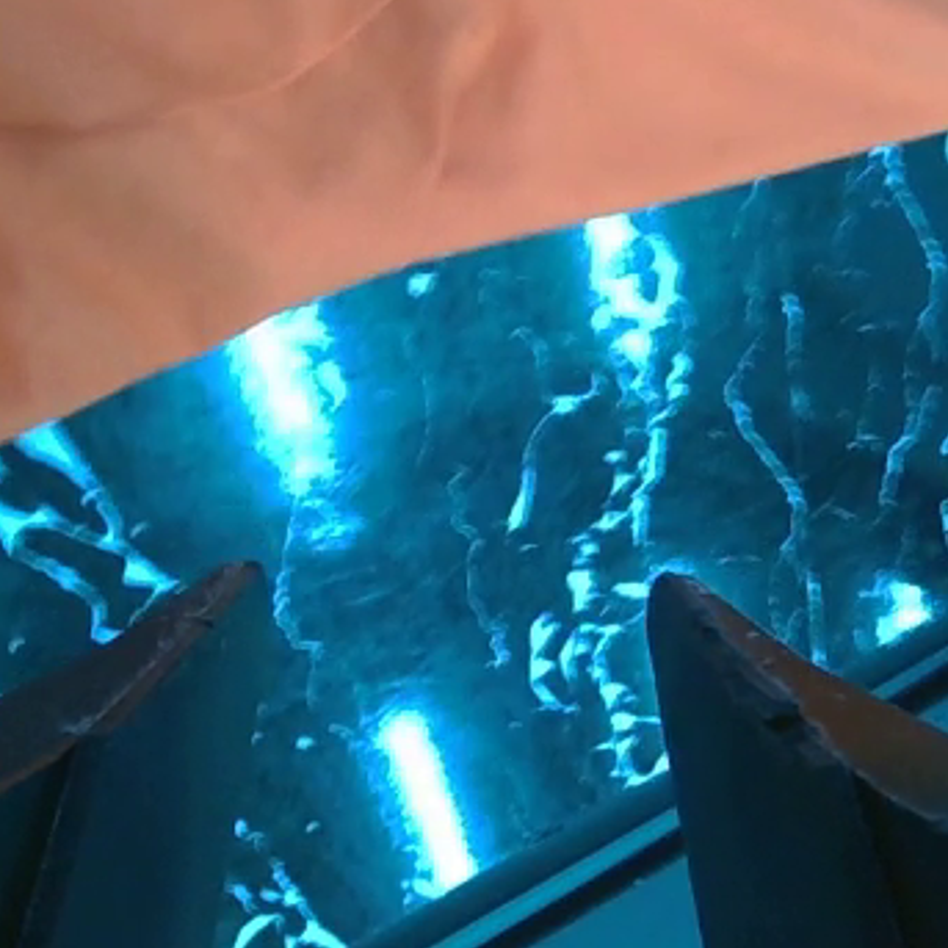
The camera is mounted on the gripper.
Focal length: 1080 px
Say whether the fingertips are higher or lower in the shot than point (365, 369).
In the shot, the fingertips appear lower than point (365, 369).
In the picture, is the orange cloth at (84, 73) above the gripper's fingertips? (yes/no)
Yes.
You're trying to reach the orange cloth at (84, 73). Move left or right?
Left, no doubt.
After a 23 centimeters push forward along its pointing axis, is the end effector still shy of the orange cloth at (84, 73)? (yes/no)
No.
